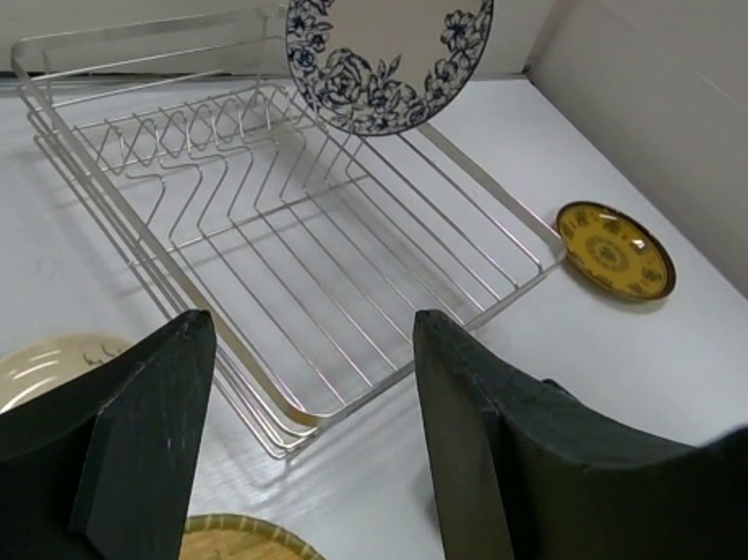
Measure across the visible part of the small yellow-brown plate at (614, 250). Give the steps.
Real size ≈ 15.1 cm
Opposite edges: (559, 214), (672, 290)
Apparent size = sqrt((672 - 559)^2 + (290 - 214)^2) = 136 px
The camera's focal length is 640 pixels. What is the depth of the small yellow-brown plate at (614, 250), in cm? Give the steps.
Depth = focal length * real size / apparent size = 640 * 15.1 / 136 = 71.1 cm
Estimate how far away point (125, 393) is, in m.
0.09
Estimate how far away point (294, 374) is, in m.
0.50
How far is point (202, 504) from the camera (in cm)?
41.7
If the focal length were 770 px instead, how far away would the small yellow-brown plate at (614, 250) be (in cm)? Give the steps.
Depth = focal length * real size / apparent size = 770 * 15.1 / 136 = 85.5 cm
